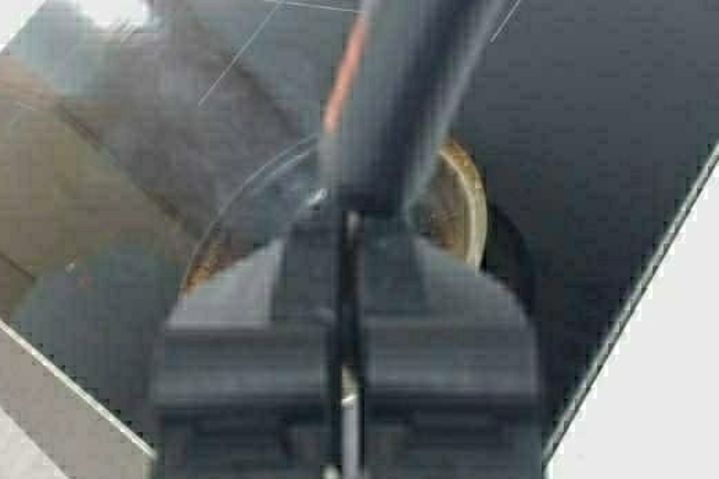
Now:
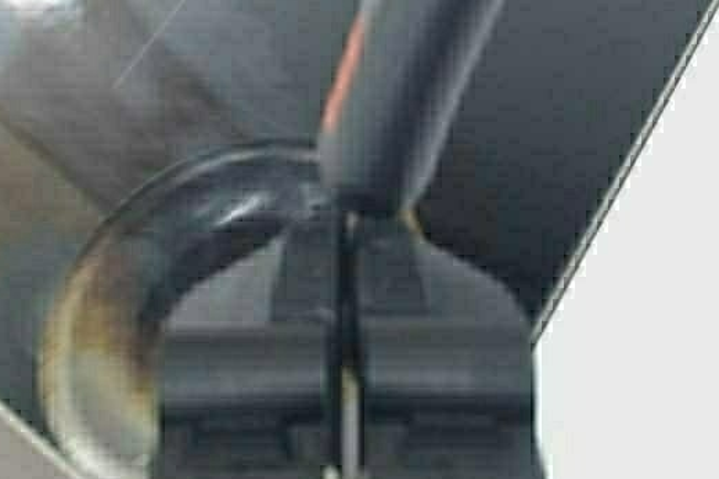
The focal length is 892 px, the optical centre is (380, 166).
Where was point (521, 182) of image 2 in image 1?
[598, 192]
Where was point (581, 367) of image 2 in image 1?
[660, 371]
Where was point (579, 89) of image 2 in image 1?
[655, 102]
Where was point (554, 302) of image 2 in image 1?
[633, 302]
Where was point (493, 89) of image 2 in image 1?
[569, 103]
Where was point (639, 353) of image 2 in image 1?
[718, 358]
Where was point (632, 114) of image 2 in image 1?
[708, 125]
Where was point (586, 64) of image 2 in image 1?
[662, 78]
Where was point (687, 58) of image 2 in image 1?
out of view
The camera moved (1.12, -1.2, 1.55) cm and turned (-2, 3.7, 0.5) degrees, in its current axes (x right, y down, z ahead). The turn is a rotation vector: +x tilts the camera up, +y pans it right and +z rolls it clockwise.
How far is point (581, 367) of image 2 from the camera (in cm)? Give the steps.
Same point in image 1: (660, 371)
Lens distortion: small
Corrected for the turn = (660, 371) rotated by (2, -3.7, -0.5) degrees = (598, 333)
Disparity in y = 333 - 367 = -34 px
Pixels from centre = 333 - 166 = 167 px
Depth = (focal length * move down - pixels from centre * move ahead) / disparity = (892 * (-1.2) - 167 * 1.55) / (-34) = (-1070.4 - 258.85) / (-34) = -1329.25 / (-34) = 39.1 cm
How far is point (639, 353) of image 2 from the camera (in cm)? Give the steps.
Same point in image 1: (718, 358)
Lens distortion: small
Corrected for the turn = (718, 358) rotated by (2, -3.7, -0.5) degrees = (653, 319)
Disparity in y = 319 - 353 = -34 px
Pixels from centre = 319 - 166 = 153 px
Depth = (focal length * move down - pixels from centre * move ahead) / disparity = (892 * (-1.2) - 153 * 1.55) / (-34) = (-1070.4 - 237.15) / (-34) = -1307.55 / (-34) = 38.5 cm
